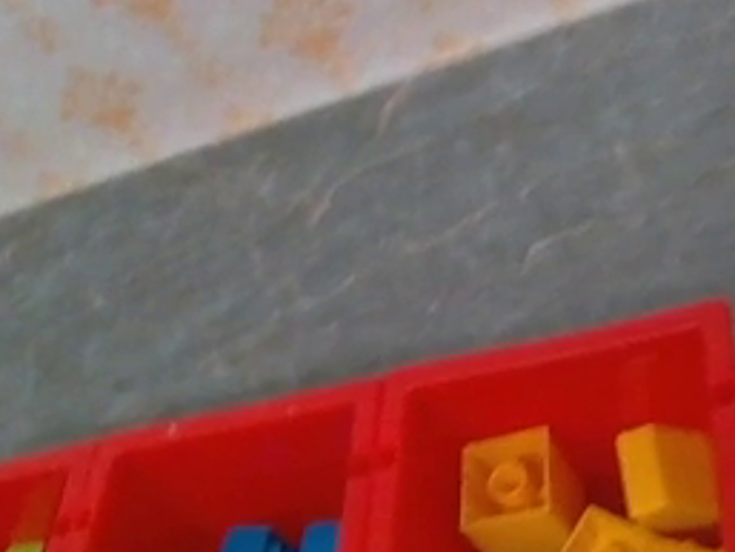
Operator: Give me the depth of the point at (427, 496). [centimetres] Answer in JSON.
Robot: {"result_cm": 37.0}
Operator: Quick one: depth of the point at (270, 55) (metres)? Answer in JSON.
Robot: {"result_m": 0.660}
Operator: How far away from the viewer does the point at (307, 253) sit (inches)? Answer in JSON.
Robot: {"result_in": 22.7}
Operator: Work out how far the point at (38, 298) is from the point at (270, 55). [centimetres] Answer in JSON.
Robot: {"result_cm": 19.1}
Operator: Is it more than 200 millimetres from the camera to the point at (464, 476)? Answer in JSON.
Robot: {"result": true}
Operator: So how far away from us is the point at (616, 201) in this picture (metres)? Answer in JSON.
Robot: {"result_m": 0.491}
